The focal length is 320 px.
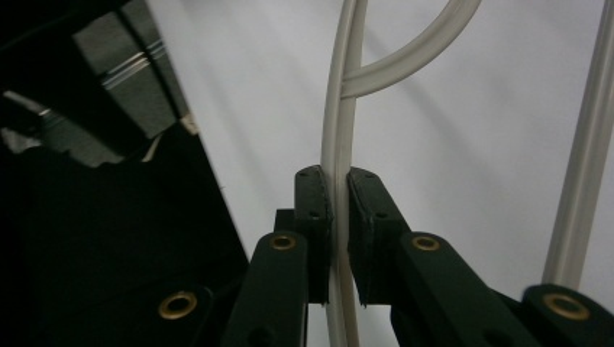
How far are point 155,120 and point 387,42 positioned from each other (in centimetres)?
116.4

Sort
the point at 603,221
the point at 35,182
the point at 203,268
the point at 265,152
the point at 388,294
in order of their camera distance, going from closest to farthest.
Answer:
the point at 388,294, the point at 603,221, the point at 265,152, the point at 203,268, the point at 35,182

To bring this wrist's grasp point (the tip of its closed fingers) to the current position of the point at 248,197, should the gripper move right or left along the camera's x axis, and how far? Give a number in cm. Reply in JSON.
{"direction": "left", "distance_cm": 4.9}

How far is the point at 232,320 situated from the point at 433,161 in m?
0.17

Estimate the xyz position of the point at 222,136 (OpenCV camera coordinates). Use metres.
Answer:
(-0.065, -0.028, 0.243)

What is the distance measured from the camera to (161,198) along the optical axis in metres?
0.31

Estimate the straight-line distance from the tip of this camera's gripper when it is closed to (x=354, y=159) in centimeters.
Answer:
10.0

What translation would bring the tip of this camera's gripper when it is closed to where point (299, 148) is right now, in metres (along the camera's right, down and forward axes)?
(-0.014, -0.024, 0.109)

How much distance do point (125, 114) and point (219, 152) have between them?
1.190 feet

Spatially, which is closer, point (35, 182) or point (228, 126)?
point (228, 126)

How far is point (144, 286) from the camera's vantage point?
0.24 metres

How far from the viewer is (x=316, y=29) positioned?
25.7 centimetres

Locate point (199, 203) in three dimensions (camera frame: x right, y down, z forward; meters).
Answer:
(-0.105, 0.029, 0.309)

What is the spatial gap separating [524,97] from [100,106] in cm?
51.5

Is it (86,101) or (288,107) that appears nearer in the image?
(288,107)

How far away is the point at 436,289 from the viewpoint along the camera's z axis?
5.7cm

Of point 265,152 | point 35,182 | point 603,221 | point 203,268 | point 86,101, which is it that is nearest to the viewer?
point 603,221

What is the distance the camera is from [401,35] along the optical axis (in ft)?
0.77

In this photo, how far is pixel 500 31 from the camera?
21.4 centimetres

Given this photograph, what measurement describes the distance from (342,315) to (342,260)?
18 mm

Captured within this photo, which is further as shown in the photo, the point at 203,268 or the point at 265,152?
the point at 203,268

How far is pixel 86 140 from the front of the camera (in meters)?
1.33

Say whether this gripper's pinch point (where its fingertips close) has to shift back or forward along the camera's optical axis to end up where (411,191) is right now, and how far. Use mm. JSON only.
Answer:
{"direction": "forward", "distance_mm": 79}

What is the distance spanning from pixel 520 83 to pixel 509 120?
28 mm

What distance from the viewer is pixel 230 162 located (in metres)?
0.23

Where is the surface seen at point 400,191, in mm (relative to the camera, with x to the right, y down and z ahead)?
(58, 11, 193)

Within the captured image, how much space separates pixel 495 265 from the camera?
16.6cm
